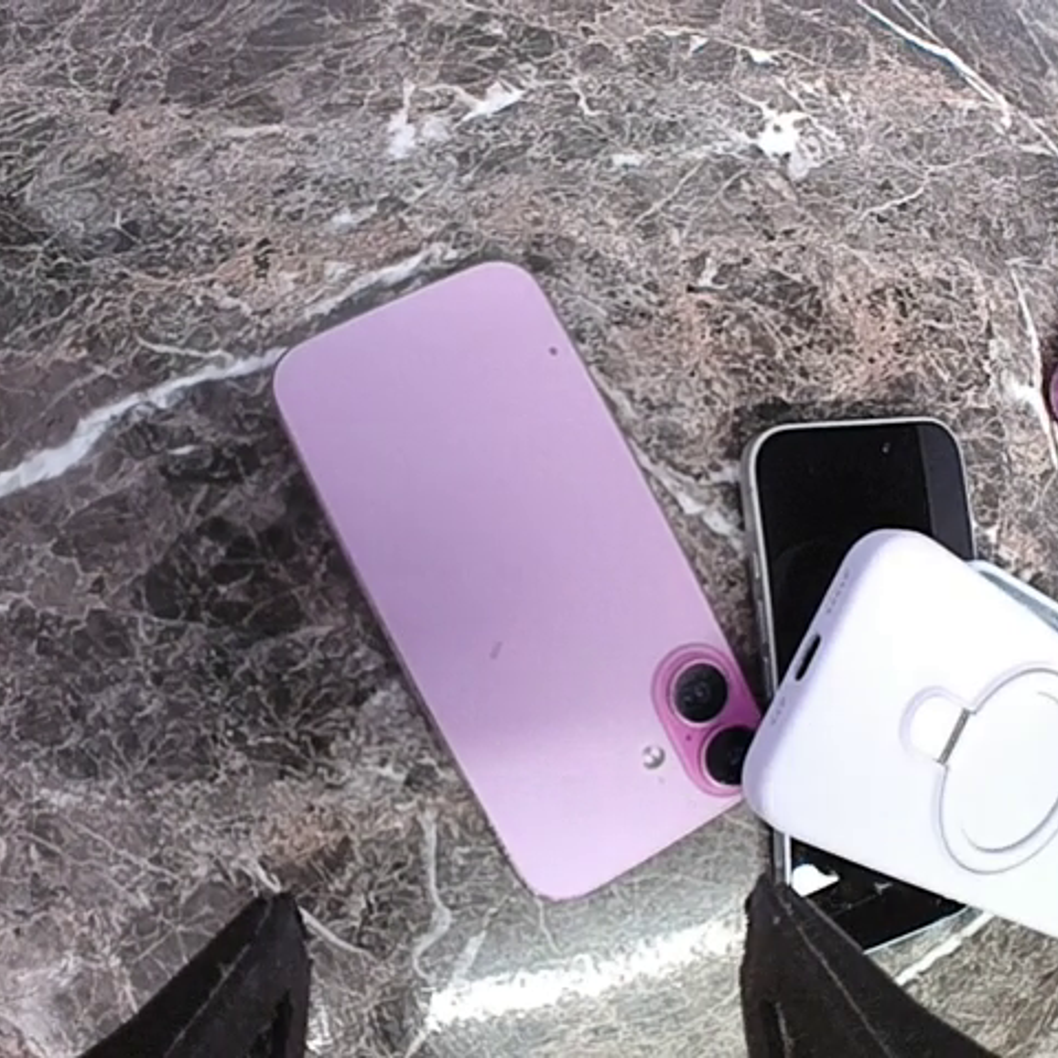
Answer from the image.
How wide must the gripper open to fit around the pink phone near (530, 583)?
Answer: The pink phone near (530, 583): about 6.9 cm.
